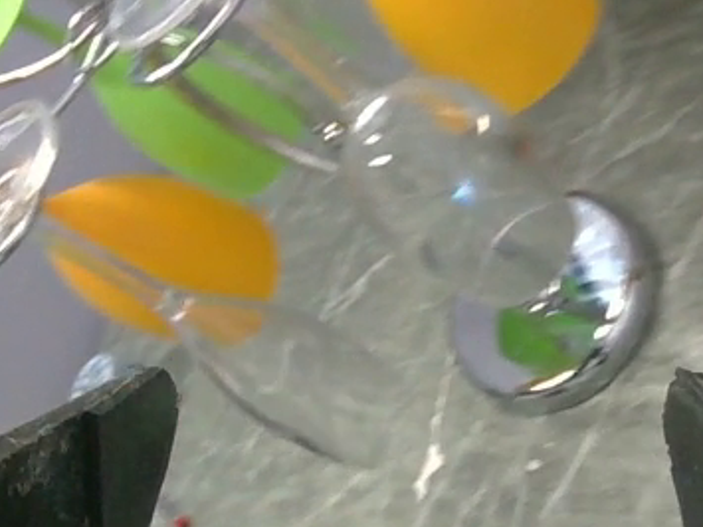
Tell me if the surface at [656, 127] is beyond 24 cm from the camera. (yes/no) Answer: yes
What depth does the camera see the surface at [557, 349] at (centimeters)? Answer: 49.9 cm
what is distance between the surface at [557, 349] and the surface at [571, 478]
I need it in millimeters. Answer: 75 mm
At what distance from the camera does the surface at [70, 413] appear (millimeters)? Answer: 125 mm
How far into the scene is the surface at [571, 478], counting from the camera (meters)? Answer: 0.481 m
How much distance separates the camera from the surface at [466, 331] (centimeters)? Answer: 55.8 cm
